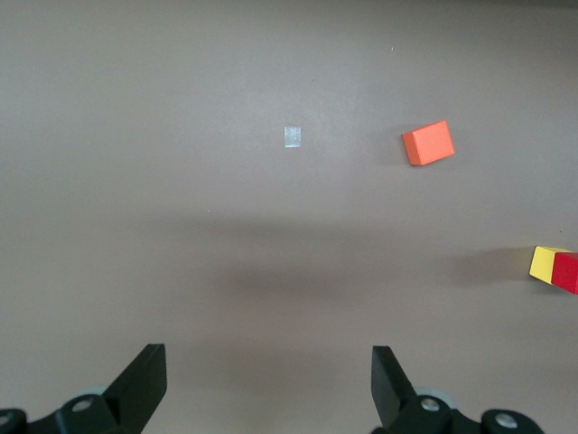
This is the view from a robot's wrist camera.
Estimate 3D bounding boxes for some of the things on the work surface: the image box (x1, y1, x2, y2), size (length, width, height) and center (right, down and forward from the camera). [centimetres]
orange cube: [402, 120, 454, 165], [5.8, 5.0, 4.8], [19.9, -10.7, 51.3] cm
yellow block: [529, 246, 570, 285], [5.5, 2.3, 4.2], [40.1, 7.0, 54.3] cm

